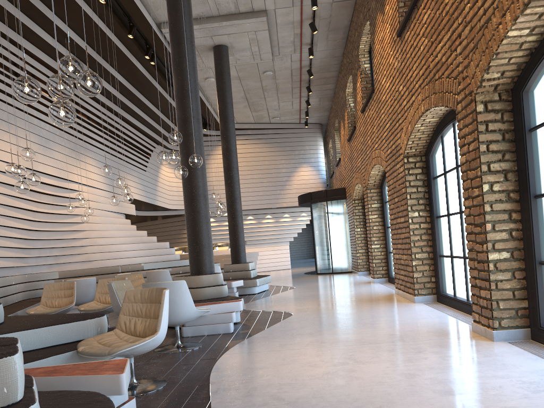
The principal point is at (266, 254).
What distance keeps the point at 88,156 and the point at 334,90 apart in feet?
28.2

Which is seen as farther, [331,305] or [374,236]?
[374,236]

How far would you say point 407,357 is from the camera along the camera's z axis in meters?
3.91

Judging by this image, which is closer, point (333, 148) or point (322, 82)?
point (322, 82)

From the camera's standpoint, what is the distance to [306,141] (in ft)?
65.0

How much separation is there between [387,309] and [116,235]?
7712 millimetres

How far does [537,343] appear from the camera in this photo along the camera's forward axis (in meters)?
4.04

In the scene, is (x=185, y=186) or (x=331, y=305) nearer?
(x=185, y=186)

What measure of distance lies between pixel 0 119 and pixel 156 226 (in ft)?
43.1

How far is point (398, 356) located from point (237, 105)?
46.6 ft

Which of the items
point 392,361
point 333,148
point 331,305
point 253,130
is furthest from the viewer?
point 253,130

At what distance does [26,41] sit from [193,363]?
7935 millimetres

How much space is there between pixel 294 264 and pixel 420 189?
64.9ft

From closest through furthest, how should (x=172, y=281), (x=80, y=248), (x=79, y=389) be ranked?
1. (x=79, y=389)
2. (x=172, y=281)
3. (x=80, y=248)

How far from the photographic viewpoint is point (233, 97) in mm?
15637

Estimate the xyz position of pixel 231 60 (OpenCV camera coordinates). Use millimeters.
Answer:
(-910, -5088, 12294)

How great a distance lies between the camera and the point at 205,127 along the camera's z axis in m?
17.9

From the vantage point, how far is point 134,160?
14749 mm

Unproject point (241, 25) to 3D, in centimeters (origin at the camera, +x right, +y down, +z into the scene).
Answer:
(-55, -510, 1043)

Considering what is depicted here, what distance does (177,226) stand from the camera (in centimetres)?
2046

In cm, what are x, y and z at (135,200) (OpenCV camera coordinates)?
(-414, -171, 1483)

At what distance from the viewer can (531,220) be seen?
13.2ft

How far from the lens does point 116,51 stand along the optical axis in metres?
10.6
